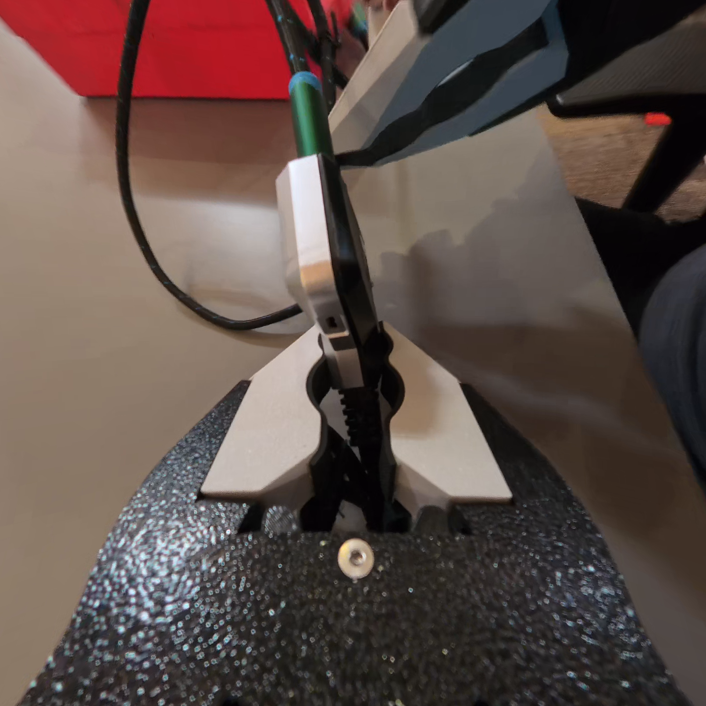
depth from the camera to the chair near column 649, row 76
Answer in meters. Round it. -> 0.25 m
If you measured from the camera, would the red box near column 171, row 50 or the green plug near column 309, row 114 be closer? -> the green plug
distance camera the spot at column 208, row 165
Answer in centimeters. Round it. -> 25 cm
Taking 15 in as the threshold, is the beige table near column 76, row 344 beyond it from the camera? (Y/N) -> N
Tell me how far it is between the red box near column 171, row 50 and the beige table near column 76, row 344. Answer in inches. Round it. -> 10 in
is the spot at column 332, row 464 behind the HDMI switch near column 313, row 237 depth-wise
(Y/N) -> Y
